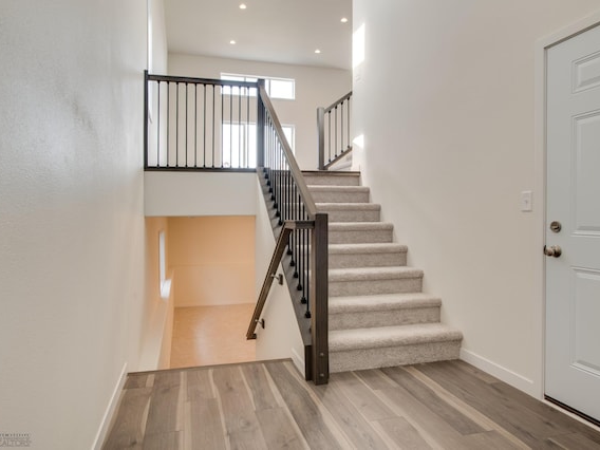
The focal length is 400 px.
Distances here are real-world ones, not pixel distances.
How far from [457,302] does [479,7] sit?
2113mm

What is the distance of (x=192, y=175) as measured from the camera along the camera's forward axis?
452 centimetres

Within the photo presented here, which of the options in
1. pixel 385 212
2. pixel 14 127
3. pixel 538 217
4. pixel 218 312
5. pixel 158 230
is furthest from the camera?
pixel 218 312

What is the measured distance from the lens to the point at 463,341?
291 centimetres

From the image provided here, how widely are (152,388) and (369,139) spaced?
11.1 feet

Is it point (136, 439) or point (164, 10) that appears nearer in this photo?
point (136, 439)

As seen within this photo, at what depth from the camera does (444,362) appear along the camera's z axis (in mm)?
2851

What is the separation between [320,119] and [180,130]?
3801 millimetres

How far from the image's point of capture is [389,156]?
4103 mm

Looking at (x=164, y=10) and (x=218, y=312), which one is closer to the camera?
(x=164, y=10)

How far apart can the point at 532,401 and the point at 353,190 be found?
110 inches

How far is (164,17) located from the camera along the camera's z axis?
23.2 feet

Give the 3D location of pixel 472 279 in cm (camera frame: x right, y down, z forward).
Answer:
(124, 39, 282)

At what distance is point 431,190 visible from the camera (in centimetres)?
333

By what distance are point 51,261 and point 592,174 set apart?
7.93 feet

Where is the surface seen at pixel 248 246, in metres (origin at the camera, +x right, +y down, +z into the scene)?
(-1.26, 0.53, 9.80)

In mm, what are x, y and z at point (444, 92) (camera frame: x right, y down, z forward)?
(1146, -1053, 3136)

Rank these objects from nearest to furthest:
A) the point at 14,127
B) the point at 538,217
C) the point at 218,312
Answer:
the point at 14,127
the point at 538,217
the point at 218,312

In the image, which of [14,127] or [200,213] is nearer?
[14,127]

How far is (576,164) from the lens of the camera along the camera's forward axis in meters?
2.07

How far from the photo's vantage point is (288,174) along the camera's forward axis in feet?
11.0

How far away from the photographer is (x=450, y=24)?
10.0ft

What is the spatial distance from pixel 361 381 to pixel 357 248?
1.34 meters
